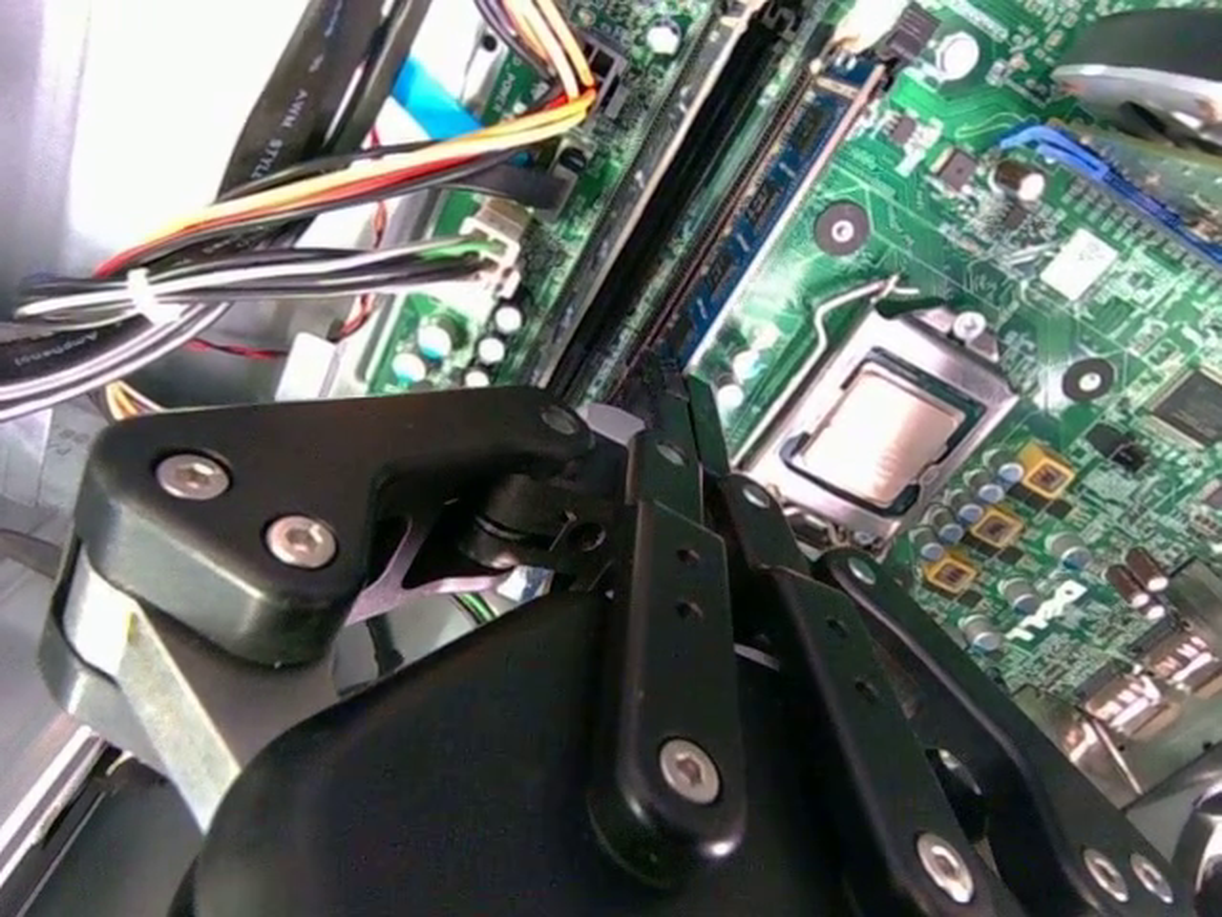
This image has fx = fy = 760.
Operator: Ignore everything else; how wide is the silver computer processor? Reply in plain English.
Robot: The breadth of the silver computer processor is about 5.6cm.
